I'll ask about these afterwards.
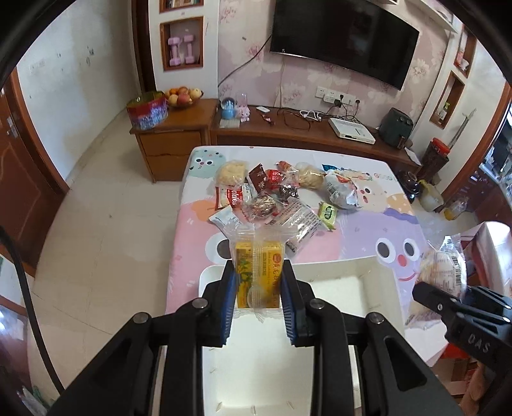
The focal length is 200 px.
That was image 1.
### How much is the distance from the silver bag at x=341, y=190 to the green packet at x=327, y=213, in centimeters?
approx 6.1 centimetres

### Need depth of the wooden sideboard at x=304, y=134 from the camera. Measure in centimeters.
115.9 centimetres, roughly.

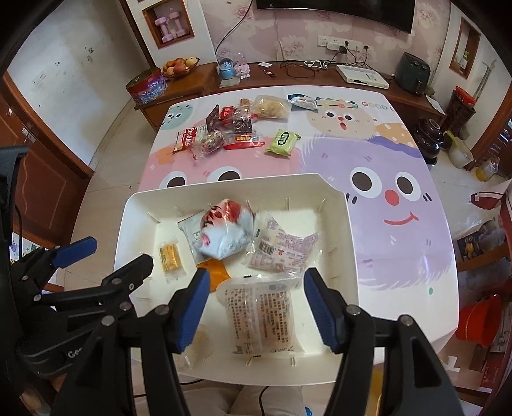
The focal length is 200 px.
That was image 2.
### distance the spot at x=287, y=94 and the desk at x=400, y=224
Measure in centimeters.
About 41.0 centimetres, straight-line.

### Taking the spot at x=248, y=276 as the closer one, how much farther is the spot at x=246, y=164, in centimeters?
Close to 10.3 centimetres.

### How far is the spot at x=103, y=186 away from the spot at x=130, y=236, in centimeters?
Looks like 162.9 centimetres.

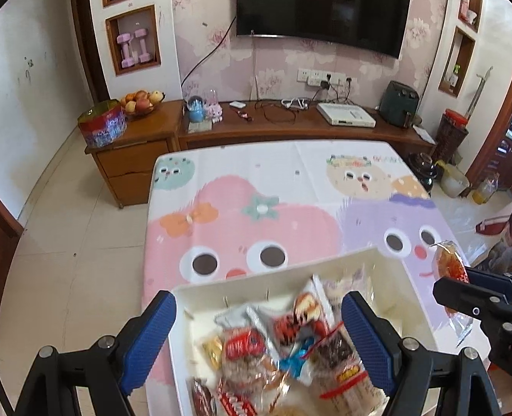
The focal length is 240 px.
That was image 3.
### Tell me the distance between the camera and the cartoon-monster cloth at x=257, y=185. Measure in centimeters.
The depth is 49.0 centimetres.

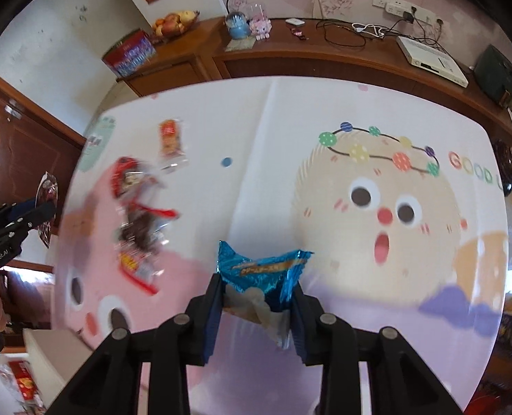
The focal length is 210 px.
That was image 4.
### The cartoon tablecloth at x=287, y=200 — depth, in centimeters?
It's roughly 17.5 centimetres from the lens.

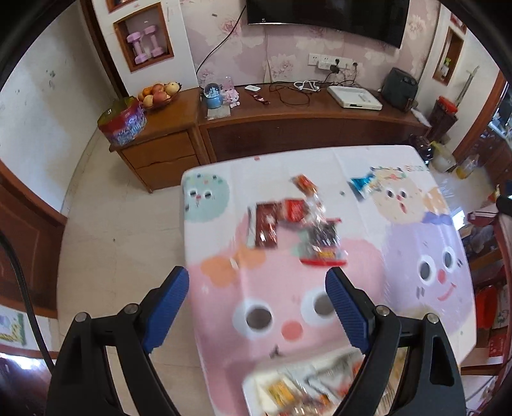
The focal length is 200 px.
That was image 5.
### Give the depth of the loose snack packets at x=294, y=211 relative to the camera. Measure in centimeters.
Around 32.7 centimetres.

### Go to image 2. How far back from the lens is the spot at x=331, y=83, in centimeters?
Roughly 91.4 centimetres.

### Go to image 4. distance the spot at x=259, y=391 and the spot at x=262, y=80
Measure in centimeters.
They're about 32.8 centimetres apart.

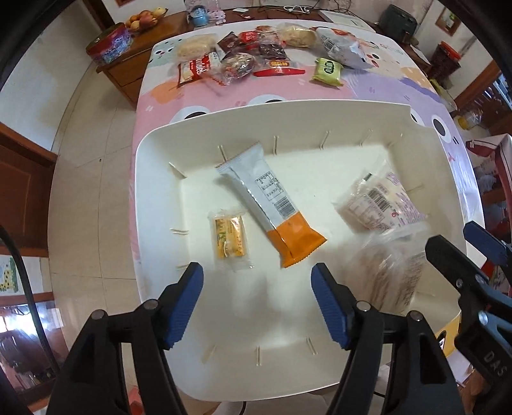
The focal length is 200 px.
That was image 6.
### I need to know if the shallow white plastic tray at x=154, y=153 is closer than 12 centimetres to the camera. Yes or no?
no

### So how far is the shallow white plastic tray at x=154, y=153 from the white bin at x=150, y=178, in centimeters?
Roughly 2.5 centimetres.

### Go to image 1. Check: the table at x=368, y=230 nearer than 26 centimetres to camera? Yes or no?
no

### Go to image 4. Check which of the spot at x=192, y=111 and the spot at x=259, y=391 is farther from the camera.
Probably the spot at x=192, y=111.

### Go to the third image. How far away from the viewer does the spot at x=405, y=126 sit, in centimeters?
The depth is 136.7 centimetres.

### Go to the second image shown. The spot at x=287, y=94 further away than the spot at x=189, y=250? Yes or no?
yes

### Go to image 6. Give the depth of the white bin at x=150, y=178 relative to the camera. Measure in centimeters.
Maybe 16.0 centimetres.

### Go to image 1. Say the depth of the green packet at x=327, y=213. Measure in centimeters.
It's 41.6 centimetres away.

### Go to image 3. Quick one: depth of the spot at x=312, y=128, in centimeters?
The depth is 124.7 centimetres.

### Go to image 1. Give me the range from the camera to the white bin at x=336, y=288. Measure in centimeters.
That's 33.5 centimetres.

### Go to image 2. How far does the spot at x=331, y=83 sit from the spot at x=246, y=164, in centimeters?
Estimated: 103.4 centimetres.

